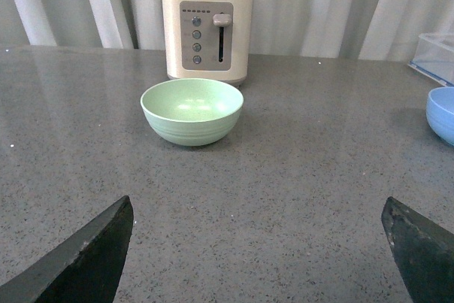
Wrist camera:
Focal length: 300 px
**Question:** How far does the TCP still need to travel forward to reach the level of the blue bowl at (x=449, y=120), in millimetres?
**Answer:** Depth-wise, along the approach, the blue bowl at (x=449, y=120) lies in front of the fingers by 289 millimetres.

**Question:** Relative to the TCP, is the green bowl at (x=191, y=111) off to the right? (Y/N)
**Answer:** N

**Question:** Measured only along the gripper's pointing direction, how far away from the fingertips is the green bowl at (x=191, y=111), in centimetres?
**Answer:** Depth-wise, along the approach, the green bowl at (x=191, y=111) lies in front of the fingers by 34.6 centimetres.

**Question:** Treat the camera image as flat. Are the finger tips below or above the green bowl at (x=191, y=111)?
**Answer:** In the camera image, the finger tips are below the green bowl at (x=191, y=111).

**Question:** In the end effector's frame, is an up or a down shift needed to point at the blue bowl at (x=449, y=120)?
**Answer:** For pointing at the blue bowl at (x=449, y=120), the required vertical shift in the gripper's own frame is down.

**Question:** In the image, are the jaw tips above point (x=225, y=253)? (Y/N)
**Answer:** Y.

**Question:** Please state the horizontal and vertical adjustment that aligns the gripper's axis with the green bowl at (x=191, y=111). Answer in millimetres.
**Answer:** The in-plane displacement from the gripper axis to the green bowl at (x=191, y=111) amounts to 62 millimetres to the left and 118 millimetres down.

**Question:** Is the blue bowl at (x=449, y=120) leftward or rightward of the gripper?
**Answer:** The blue bowl at (x=449, y=120) is positioned to the gripper's right.

